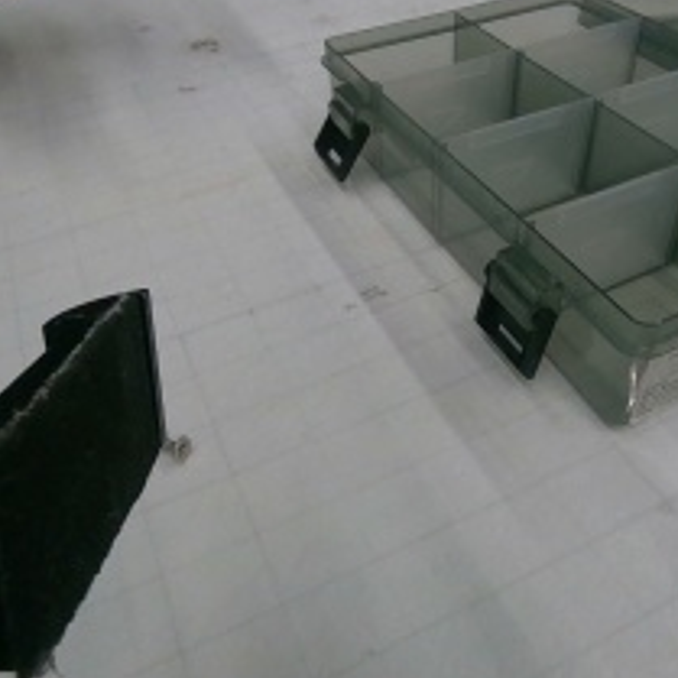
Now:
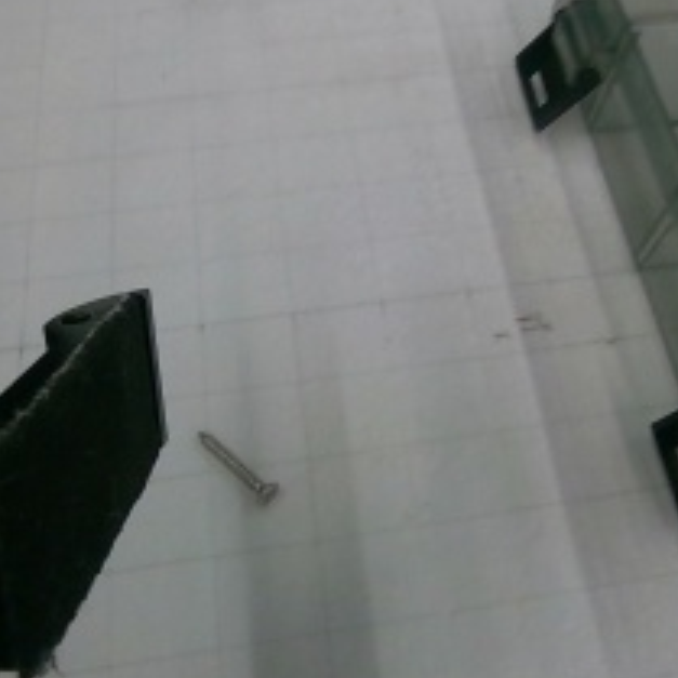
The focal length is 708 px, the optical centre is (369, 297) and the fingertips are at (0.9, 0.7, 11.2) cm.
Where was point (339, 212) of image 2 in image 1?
[204, 267]
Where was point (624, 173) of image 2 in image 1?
[414, 194]
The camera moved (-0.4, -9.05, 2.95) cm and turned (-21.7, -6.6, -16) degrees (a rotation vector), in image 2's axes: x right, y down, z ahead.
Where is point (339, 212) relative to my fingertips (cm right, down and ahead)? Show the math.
Same point in image 1: (204, 267)
Lens distortion: small
With the camera's turn undone = (204, 267) rotated by (21.7, 6.6, 16) degrees = (331, -52)
Shift in y = -52 - 212 = -264 px
Pixels from centre = -52 - 297 = -349 px
Depth = (focal length * move down - pixels from centre * move ahead) / shift = (708 * (-9.05) - (-349) * 2.95) / (-264) = (-6407.4 - (-1029.55)) / (-264) = -5377.85 / (-264) = 20.4 cm
Right of the camera = (x - centre x) * depth / focal length = (339 - 369) * 20.4 / 708 = -0.9 cm
Down from the camera = (y - centre y) * depth / focal length = (212 - 297) * 20.4 / 708 = -2.4 cm
From the fingertips = (right, down, depth) - fingertips = (-0.9, -2.4, 20.4) - (0.9, 0.7, 11.2) = (-1.8, -3.1, 9.2) cm
Between the fingers? no
